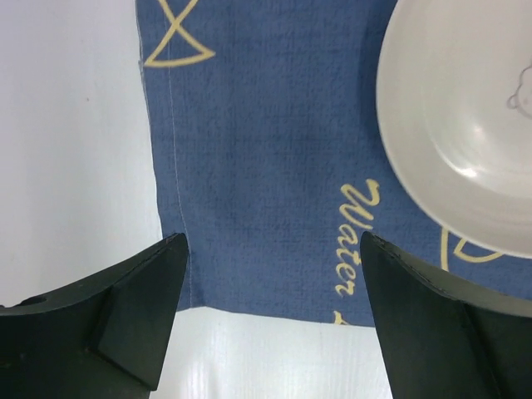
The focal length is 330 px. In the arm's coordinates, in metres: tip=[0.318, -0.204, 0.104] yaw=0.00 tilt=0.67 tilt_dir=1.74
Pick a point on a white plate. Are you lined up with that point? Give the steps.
White plate: pixel (455, 74)
Going straight down, the gripper lands at: (289, 203)
Error right in the image: about 0.097 m
Error up in the image: about 0.082 m
Image right, in the arm's axes = (cos(yaw), sin(yaw)) = (cos(0.00), sin(0.00)) = (1.000, 0.000)
Image up, in the arm's axes = (-sin(yaw), cos(yaw)) = (0.000, 1.000)
Move = error right * image right + error up * image up = 0.097 * (1.000, 0.000) + 0.082 * (0.000, 1.000) = (0.097, 0.082) m
Goal = tip + move = (0.318, -0.204) + (0.097, 0.082) = (0.415, -0.122) m
Distance to move = sqrt(0.097^2 + 0.082^2) = 0.127 m
Lined up (within 0.02 m)? 0.127 >= 0.02, so no
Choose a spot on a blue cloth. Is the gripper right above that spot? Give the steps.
Blue cloth: pixel (274, 174)
Going straight down, the gripper lands at: (289, 203)
Error right in the image: about -0.010 m
Error up in the image: about 0.021 m
Image right, in the arm's axes = (cos(yaw), sin(yaw)) = (cos(0.00), sin(0.00)) = (1.000, 0.000)
Image up, in the arm's axes = (-sin(yaw), cos(yaw)) = (0.000, 1.000)
Move = error right * image right + error up * image up = -0.010 * (1.000, 0.000) + 0.021 * (0.000, 1.000) = (-0.010, 0.021) m
Goal = tip + move = (0.318, -0.204) + (-0.010, 0.021) = (0.308, -0.183) m
Distance to move = sqrt((-0.010)^2 + 0.021^2) = 0.023 m
Lined up (within 0.02 m)? 0.023 >= 0.02, so no
